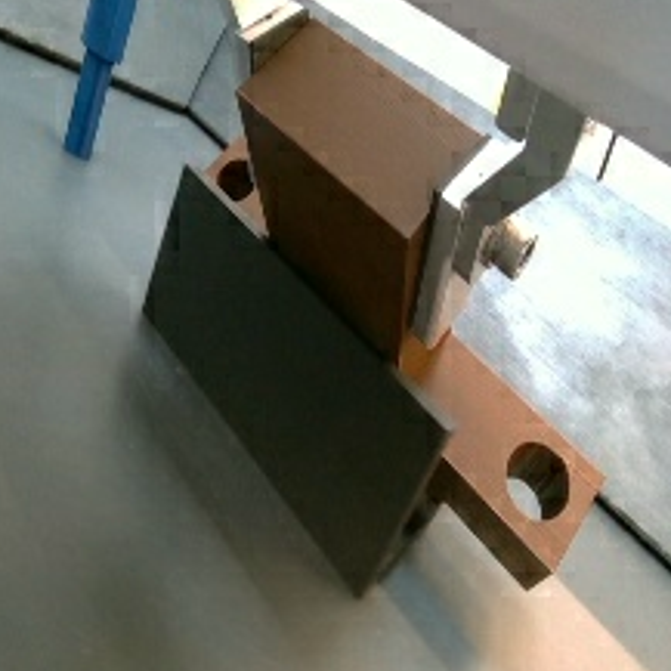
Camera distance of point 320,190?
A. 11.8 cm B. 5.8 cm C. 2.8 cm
A. 11.8 cm
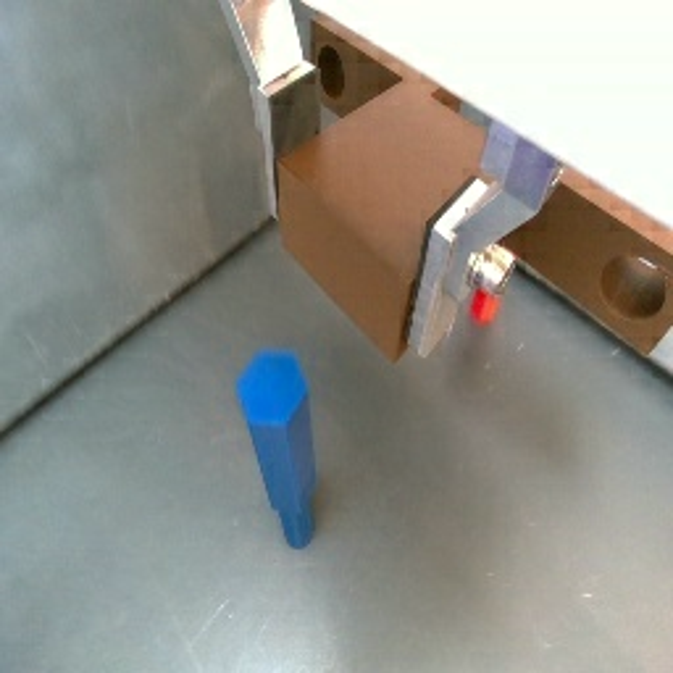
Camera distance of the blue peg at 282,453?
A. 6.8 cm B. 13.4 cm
B. 13.4 cm
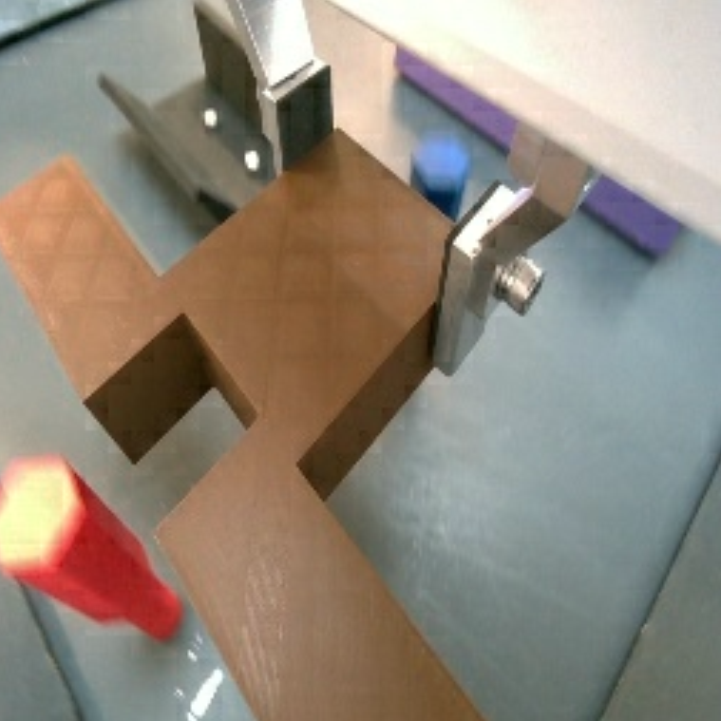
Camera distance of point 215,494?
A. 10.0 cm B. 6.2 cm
A. 10.0 cm
